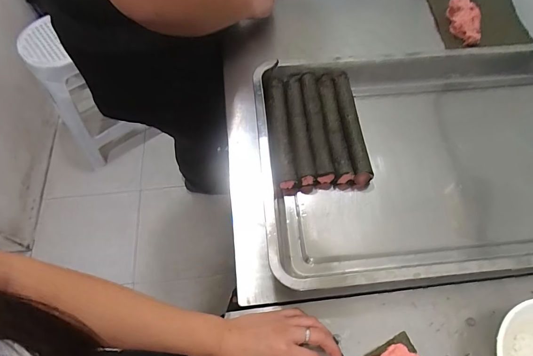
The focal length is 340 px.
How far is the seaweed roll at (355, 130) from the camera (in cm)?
53.9
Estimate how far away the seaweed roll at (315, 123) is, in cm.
55.0
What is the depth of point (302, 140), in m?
0.524
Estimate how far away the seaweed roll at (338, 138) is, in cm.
54.7
